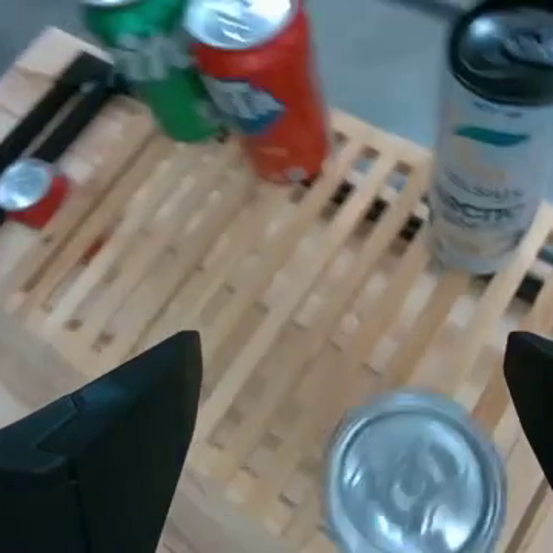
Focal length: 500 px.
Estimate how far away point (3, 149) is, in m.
0.626
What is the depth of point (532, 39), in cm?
16.9
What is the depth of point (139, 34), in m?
0.280
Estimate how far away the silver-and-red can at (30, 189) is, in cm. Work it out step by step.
Physical size: about 6.0 cm
Edges: (10, 217), (50, 164)
Size in pixels = sqrt((50 - 10)^2 + (217 - 164)^2) = 66 px
Distance from the camera = focal length * physical size / size in pixels = 500 * 6.0 / 66 = 45.5 cm
